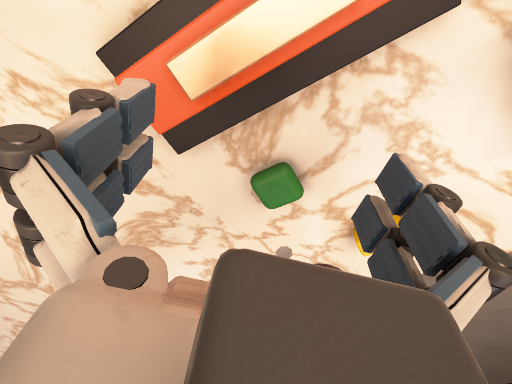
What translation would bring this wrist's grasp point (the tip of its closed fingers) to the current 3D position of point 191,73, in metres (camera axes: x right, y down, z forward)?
(-0.049, -0.062, 0.037)

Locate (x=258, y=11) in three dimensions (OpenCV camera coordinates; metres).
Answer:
(0.001, -0.106, 0.162)

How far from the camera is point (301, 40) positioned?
0.176 metres

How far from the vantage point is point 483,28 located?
21.7 centimetres

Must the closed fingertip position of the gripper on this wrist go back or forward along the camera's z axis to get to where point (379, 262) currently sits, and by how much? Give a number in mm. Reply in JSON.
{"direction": "back", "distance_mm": 19}

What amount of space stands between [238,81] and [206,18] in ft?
0.137

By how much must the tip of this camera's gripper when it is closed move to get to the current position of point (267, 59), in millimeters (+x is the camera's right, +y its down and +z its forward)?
(2, -71, 35)

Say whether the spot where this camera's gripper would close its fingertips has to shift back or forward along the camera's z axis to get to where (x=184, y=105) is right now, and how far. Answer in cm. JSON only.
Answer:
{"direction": "forward", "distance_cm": 5.8}

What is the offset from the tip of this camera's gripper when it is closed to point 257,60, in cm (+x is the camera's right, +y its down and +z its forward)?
(-0.5, -6.7, 3.0)

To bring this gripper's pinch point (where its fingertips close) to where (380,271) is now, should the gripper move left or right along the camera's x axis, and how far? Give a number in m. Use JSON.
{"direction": "right", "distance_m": 0.052}

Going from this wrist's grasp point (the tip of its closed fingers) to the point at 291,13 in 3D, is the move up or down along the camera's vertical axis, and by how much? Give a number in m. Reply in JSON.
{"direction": "up", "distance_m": 0.087}

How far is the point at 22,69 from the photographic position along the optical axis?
0.850ft

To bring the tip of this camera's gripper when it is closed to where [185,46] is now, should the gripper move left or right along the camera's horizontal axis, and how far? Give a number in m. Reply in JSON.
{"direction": "left", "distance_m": 0.052}

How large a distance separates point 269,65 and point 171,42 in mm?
66

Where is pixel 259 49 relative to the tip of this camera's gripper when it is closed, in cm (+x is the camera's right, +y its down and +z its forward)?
(-0.4, -7.2, 2.6)

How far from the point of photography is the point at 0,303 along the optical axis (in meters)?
0.527

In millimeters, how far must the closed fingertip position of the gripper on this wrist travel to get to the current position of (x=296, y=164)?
158

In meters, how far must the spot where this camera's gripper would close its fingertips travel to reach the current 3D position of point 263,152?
0.149

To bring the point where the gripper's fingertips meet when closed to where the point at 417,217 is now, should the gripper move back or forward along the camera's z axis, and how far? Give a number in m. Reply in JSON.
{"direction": "back", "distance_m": 0.036}

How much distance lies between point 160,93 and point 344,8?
0.133m
